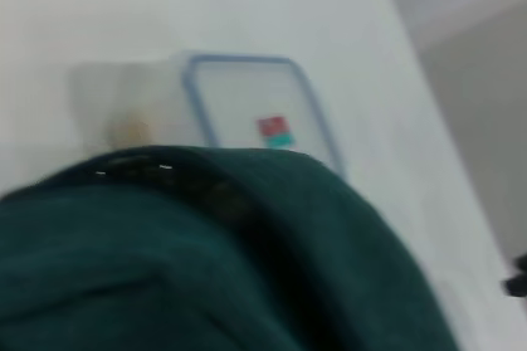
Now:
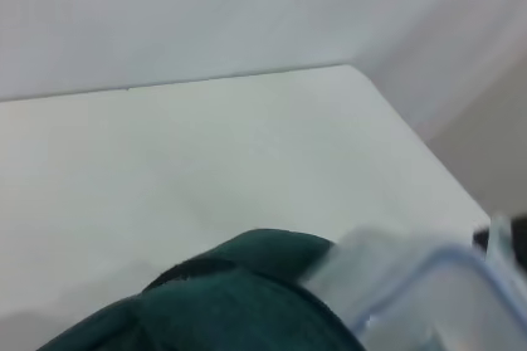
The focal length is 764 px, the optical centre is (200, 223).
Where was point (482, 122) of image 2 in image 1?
[462, 56]
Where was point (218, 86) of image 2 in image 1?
out of view
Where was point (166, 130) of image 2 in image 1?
out of view
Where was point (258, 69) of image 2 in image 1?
out of view
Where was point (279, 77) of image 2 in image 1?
out of view
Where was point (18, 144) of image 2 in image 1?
out of view
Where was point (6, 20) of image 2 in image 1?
out of view
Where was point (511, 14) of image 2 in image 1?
out of view
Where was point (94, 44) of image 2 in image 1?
out of view
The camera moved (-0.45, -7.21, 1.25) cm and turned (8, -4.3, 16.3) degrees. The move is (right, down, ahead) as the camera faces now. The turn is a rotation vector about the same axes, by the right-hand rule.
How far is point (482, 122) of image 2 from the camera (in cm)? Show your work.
Match in image 1: (462, 56)
Lens distortion: small
Corrected for the turn = (462, 56) rotated by (-8, 4.3, -16.3) degrees = (476, 87)
Disparity in y = 87 - 122 = -35 px
Pixels from centre = 87 - 223 = -136 px
Depth = (focal length * move down - pixels from centre * move ahead) / disparity = (764 * (-7.21) - (-136) * 1.25) / (-35) = (-5508.44 - (-170)) / (-35) = -5338.44 / (-35) = 152.5 cm
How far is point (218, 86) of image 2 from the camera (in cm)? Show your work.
Match in image 1: out of view, so can't triangulate
Depth by eye: about 62.6 cm
